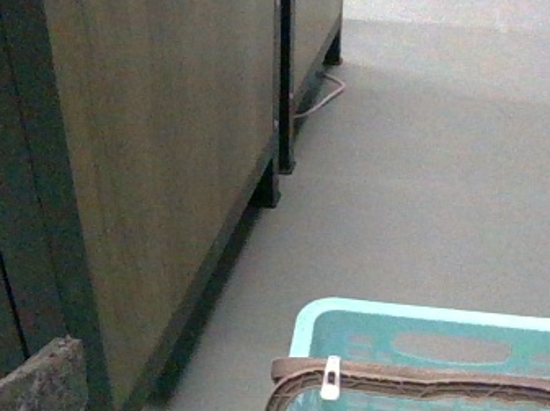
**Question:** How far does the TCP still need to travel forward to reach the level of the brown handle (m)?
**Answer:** approx. 0.221m

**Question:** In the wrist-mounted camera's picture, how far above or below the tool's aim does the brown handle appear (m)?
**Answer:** down by 0.215m

